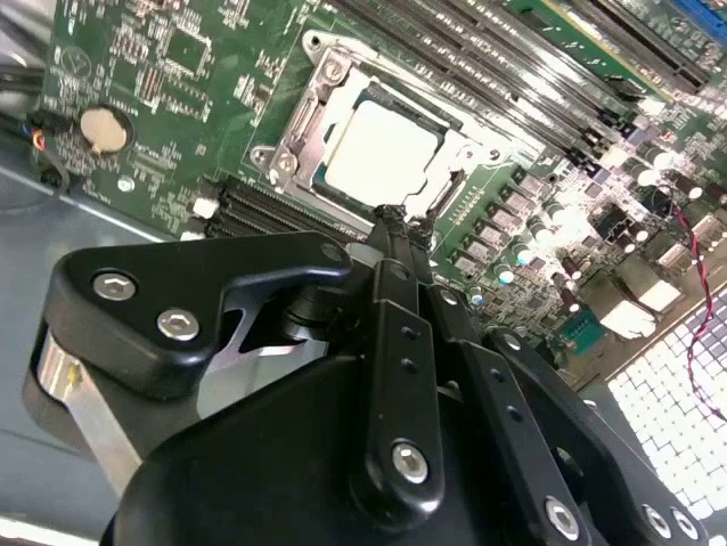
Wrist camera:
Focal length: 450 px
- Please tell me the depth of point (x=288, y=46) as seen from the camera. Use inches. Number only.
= 7.3
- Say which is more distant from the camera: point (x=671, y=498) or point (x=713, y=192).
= point (x=713, y=192)
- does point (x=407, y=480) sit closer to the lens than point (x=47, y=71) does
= yep
